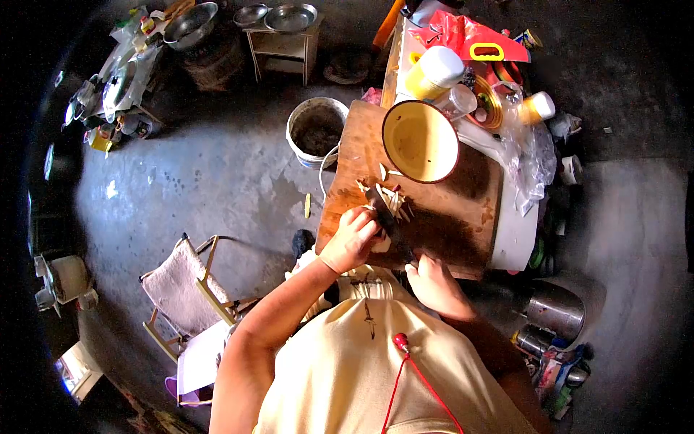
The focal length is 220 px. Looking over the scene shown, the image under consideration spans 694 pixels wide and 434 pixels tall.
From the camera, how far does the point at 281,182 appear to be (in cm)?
124.4

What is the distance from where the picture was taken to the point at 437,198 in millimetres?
516

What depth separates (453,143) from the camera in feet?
1.443

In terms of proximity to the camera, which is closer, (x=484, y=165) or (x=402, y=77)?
(x=402, y=77)

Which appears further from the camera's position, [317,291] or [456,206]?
[456,206]

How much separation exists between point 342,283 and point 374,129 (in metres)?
0.342

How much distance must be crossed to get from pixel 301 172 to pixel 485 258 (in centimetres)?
104.2

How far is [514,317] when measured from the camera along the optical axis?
219.7 centimetres

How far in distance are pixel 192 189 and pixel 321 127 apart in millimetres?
933

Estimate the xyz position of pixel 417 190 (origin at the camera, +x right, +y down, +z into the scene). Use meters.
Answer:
(0.122, -0.073, 0.500)

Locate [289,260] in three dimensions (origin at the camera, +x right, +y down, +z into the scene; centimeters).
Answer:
(-46.2, 23.7, 129.5)

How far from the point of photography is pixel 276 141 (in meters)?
1.232

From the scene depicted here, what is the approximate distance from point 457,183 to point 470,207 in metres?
0.076

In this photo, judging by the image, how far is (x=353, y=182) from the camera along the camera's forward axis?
18.21 inches

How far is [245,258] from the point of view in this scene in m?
1.243

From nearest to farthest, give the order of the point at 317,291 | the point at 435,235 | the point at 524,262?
the point at 317,291
the point at 435,235
the point at 524,262

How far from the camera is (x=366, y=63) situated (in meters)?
1.291

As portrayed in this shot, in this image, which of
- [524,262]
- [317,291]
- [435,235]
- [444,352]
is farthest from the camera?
[524,262]

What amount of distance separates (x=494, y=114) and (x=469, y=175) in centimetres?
26.4

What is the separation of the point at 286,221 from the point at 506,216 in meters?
1.142

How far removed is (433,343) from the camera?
226 millimetres

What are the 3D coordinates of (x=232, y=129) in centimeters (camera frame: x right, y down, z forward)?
(-85.8, -60.0, 116.2)

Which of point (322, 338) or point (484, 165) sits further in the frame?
point (484, 165)
